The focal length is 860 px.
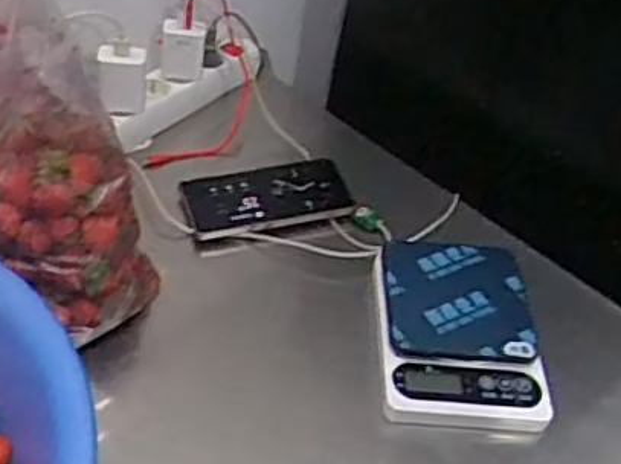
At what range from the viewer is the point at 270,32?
0.989 m

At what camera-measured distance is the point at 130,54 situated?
2.751 ft

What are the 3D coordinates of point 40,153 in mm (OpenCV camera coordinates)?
(-199, -58, 622)

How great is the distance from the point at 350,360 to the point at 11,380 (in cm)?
27.7

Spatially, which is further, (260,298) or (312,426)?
(260,298)

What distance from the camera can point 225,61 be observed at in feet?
3.112

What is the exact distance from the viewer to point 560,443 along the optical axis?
2.386ft

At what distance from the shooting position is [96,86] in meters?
0.855

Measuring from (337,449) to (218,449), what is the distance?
0.310ft

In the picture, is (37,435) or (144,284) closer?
(37,435)

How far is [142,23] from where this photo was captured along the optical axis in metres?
0.972

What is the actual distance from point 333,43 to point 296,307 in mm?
407

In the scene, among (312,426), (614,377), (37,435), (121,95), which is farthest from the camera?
(121,95)

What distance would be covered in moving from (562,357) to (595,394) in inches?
1.68

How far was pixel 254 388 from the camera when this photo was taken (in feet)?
2.379

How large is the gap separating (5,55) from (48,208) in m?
0.118

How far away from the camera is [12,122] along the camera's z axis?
60.1 centimetres

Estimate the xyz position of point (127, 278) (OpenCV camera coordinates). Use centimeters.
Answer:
(-14.6, 3.7, 67.8)

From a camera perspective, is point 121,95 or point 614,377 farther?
point 121,95

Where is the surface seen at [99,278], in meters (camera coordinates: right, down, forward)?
(-0.162, 0.036, 0.655)

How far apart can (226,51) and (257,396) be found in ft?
1.470

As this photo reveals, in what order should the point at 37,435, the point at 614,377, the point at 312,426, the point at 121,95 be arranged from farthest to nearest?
the point at 121,95 → the point at 614,377 → the point at 312,426 → the point at 37,435

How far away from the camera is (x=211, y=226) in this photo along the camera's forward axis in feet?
2.692
